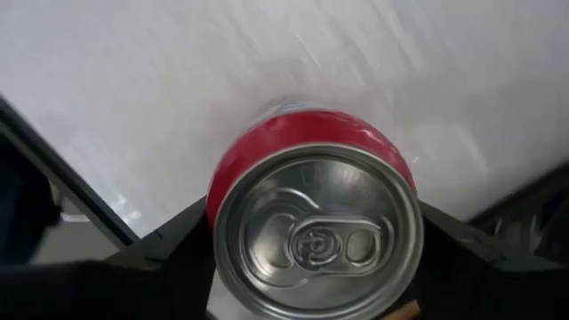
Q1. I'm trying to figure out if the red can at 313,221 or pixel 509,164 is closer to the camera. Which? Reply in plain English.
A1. The red can at 313,221 is closer.

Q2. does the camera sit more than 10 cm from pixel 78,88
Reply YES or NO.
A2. YES.

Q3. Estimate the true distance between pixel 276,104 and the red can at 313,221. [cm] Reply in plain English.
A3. Roughly 12.2 cm.

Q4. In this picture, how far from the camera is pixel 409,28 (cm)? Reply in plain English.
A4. That's 17.5 cm.

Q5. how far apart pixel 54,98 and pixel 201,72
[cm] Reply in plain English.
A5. approx 9.8 cm

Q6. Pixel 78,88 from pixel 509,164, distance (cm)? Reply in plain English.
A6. Roughly 29.3 cm.

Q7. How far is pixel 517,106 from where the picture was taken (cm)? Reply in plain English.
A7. Its depth is about 18.7 cm.

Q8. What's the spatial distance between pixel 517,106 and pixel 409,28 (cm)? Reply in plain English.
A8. Approximately 9.0 cm.

